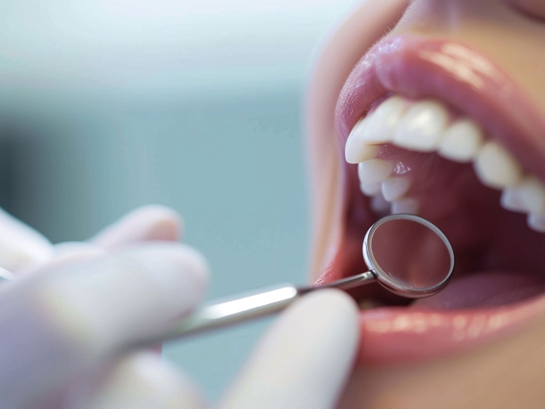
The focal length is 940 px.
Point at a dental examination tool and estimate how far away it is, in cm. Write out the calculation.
Position in the image: (386, 262)
Edge pixels: (146, 341), (450, 244)
Size in the image = sqrt((450 - 146)^2 + (341 - 244)^2) = 319 px
True size ≈ 7.6 cm
Depth = focal length * true size / size in the image = 940 * 7.6 / 319 = 22.4 cm
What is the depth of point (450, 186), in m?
0.247
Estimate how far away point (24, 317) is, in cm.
15.8
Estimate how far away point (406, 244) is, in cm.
23.1
